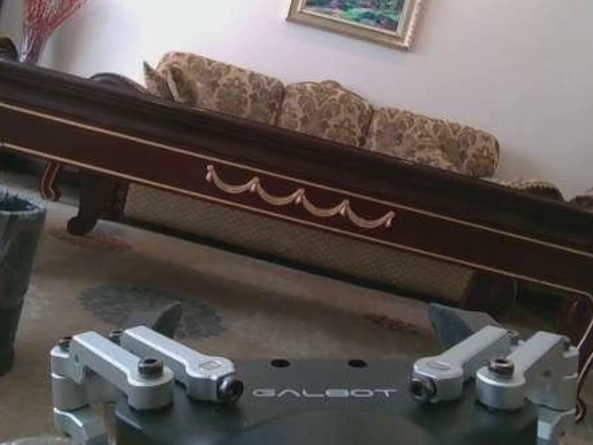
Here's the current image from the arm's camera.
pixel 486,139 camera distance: 297 cm
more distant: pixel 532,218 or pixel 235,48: pixel 235,48
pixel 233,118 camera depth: 116 cm
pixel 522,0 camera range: 318 cm
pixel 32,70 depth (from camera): 114 cm
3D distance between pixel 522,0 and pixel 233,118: 279 cm
